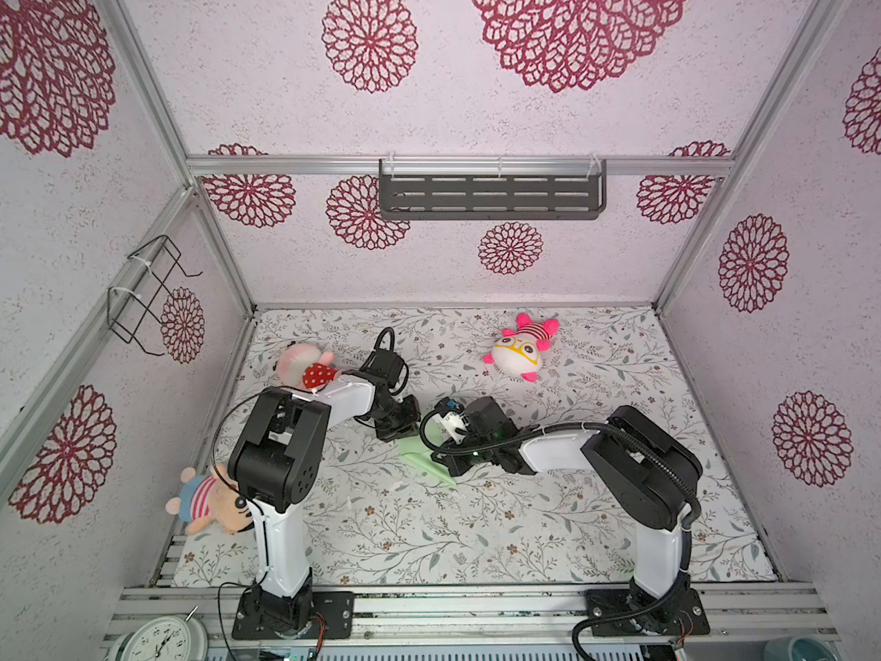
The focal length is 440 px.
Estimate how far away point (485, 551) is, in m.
0.828
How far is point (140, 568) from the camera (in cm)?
83.2
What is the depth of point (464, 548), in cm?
83.0
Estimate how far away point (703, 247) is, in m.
1.098
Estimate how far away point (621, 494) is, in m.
0.538
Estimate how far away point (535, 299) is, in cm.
128.4
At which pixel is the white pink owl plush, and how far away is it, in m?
(518, 353), 1.030 m
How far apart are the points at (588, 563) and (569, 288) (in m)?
0.736
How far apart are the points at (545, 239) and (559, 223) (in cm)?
6.1
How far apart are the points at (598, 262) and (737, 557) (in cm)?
73.4
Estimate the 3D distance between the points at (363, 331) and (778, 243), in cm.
94.6
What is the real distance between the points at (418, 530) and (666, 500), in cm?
49.4
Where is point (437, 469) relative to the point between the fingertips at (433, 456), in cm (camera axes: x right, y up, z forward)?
1.0, -1.9, -2.6
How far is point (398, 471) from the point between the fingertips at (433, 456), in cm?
8.0
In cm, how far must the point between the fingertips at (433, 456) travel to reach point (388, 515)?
15.3
